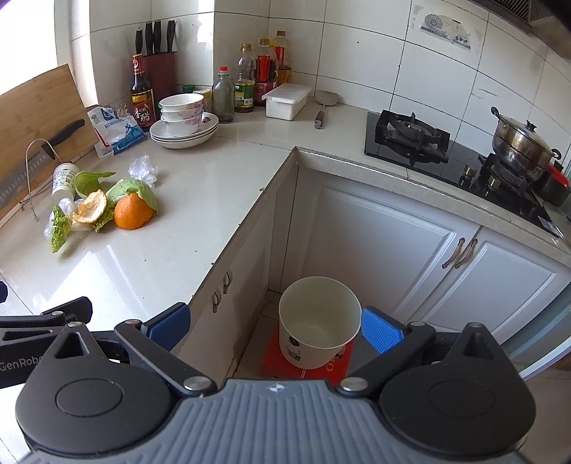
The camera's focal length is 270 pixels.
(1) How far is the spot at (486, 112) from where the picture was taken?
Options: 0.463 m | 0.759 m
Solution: 0.759 m
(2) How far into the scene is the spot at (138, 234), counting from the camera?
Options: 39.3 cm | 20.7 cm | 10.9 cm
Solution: 39.3 cm
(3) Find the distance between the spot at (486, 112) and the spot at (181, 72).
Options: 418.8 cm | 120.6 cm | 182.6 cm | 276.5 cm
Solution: 120.6 cm
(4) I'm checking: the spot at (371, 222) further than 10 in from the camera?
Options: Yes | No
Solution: Yes
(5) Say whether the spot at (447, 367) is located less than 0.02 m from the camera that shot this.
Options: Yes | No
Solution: No
